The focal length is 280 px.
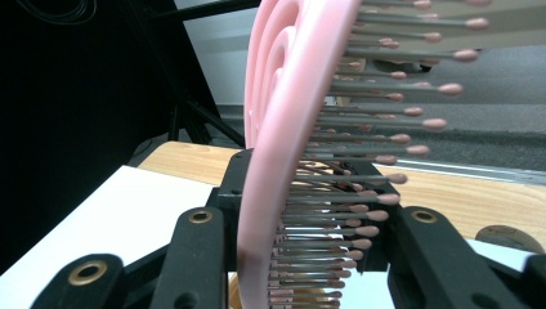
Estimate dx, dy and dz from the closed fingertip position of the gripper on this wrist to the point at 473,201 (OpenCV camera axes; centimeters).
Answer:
(20.8, 4.5, 18.8)

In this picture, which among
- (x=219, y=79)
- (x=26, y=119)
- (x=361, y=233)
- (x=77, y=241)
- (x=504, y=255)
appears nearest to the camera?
(x=361, y=233)

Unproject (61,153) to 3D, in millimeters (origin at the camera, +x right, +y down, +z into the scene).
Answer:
(-846, -1, 1112)

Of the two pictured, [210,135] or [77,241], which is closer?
[77,241]

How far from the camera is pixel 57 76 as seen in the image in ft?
3.501

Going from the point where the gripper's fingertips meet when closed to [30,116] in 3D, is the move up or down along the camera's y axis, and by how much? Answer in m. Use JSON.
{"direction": "up", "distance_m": 0.143}

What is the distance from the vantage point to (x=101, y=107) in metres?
1.240

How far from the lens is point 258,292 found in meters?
0.071

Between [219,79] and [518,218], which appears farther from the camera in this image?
[219,79]

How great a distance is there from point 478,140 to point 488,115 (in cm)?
19.1

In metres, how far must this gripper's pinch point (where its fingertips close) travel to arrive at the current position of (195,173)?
0.384

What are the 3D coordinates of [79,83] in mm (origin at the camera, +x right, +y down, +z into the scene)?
(-794, -293, 1142)

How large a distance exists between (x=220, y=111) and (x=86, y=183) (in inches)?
33.30

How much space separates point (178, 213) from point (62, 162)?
3.399ft

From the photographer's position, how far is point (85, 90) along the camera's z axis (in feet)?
3.827

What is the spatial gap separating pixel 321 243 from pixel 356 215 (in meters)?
0.013

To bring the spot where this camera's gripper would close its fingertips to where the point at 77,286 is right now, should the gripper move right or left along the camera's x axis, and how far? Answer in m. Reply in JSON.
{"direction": "left", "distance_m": 0.045}

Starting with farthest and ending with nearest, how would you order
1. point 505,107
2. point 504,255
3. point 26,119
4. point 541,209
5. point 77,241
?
point 505,107, point 26,119, point 77,241, point 541,209, point 504,255

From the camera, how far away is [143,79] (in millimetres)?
1388

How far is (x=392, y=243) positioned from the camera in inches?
2.96

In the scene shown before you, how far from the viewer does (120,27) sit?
1235mm

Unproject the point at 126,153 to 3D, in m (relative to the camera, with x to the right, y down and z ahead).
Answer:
(-0.729, -0.002, 1.397)

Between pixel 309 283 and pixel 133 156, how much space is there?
1.558 m

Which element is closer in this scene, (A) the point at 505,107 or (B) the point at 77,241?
(B) the point at 77,241

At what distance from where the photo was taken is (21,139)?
3.268 ft

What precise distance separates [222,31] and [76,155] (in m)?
0.877

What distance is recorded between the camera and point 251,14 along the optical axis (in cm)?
128.8
